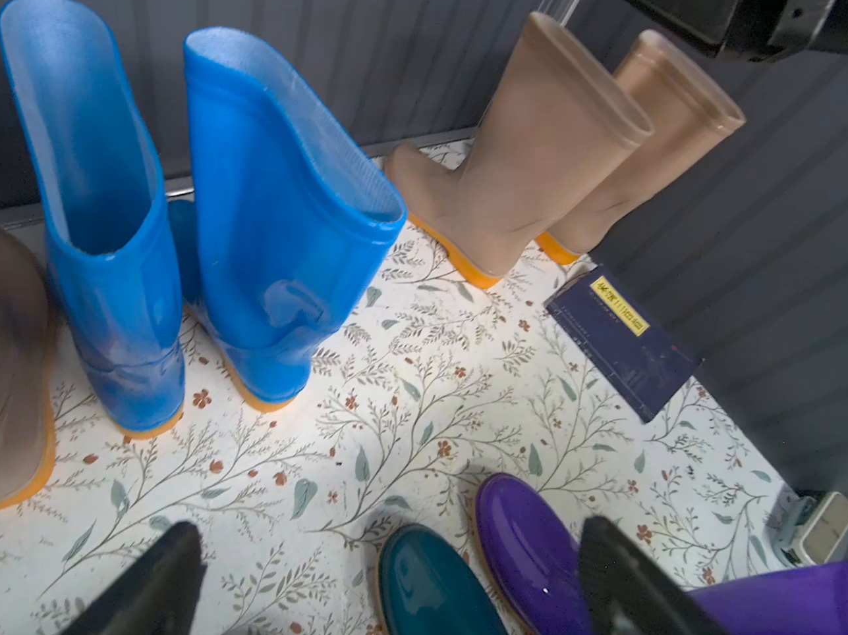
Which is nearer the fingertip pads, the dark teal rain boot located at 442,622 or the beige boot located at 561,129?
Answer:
The answer is the dark teal rain boot.
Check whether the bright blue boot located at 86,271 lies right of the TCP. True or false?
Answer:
False.
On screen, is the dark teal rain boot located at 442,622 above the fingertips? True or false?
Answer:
False.
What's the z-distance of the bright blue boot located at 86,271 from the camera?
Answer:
Roughly 17.1 centimetres from the viewpoint.
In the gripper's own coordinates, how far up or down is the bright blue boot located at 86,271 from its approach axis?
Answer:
Around 1.6 centimetres up, I think.
